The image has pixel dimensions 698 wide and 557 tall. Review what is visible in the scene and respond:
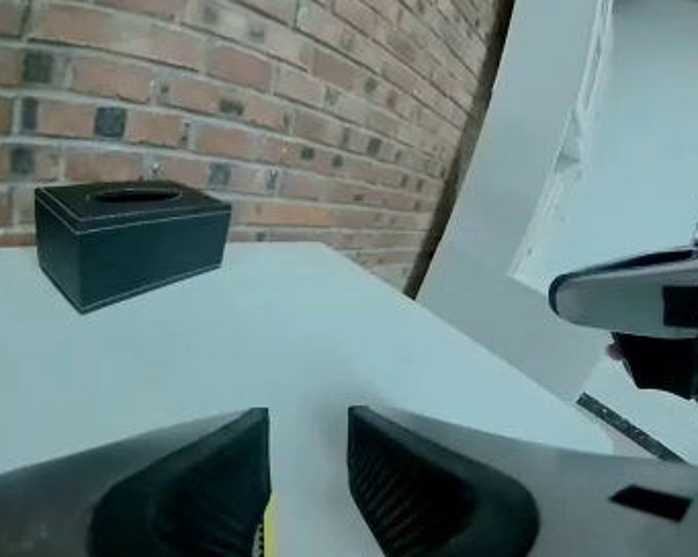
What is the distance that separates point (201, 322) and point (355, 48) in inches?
22.17

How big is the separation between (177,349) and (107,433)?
0.101 meters

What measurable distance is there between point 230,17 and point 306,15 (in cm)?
14.0

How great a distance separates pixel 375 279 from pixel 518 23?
93.6cm

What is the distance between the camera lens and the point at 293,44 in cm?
42.5

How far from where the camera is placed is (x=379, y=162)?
0.722 metres

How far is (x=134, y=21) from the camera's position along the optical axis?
0.254 metres

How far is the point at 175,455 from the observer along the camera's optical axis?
0.188 feet

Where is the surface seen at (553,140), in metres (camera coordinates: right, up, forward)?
(0.582, 0.374, 0.758)

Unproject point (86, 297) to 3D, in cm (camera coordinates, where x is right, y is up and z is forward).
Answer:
(-24.3, -2.2, 22.8)

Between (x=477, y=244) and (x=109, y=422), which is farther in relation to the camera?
(x=477, y=244)

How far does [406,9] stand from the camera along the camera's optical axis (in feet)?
1.785

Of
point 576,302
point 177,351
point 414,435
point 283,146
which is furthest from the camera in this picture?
point 283,146

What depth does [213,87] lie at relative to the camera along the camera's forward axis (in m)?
0.375

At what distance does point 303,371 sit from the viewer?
0.939 feet

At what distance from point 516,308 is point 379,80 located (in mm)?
722

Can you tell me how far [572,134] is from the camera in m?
0.921

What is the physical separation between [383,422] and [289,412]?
177 millimetres

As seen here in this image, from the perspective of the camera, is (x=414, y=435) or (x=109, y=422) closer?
(x=414, y=435)

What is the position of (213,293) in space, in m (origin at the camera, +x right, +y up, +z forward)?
(-0.162, -0.020, 0.350)

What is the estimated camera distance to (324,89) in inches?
20.21

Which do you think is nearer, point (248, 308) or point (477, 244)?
point (248, 308)

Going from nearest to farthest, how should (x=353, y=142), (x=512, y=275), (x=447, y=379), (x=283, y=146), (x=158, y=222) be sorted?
(x=158, y=222) < (x=447, y=379) < (x=283, y=146) < (x=353, y=142) < (x=512, y=275)
